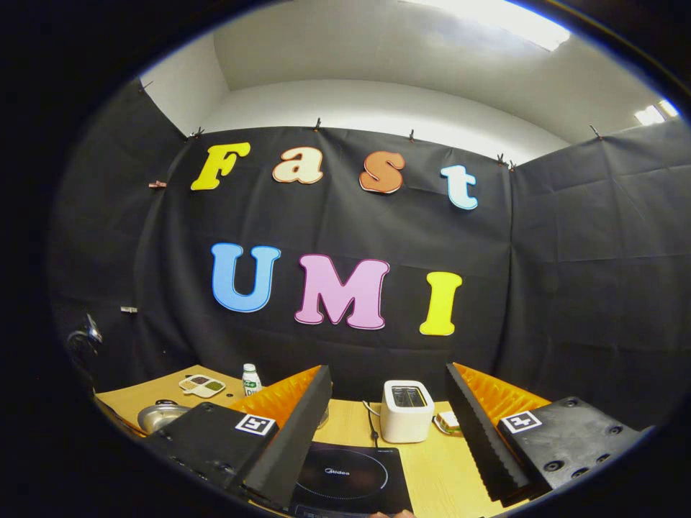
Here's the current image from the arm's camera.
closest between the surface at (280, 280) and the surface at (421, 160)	The surface at (280, 280)
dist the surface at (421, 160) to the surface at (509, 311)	103.4 centimetres
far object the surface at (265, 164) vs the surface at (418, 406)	The surface at (265, 164)
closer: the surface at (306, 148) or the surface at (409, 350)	The surface at (409, 350)
